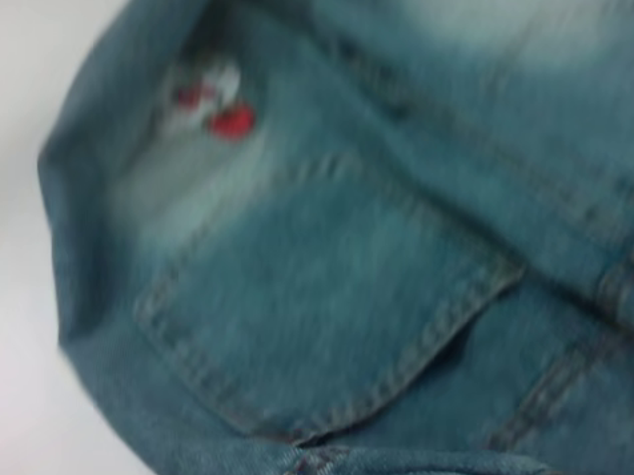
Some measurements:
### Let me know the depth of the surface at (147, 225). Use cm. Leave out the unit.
38.6

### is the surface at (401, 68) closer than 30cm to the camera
No.

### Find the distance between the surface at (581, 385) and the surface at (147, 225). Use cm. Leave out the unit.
21.2

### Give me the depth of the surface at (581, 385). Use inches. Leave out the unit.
10.7

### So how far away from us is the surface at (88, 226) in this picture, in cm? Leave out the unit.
39.0

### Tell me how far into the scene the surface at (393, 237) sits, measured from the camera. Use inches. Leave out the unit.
13.4

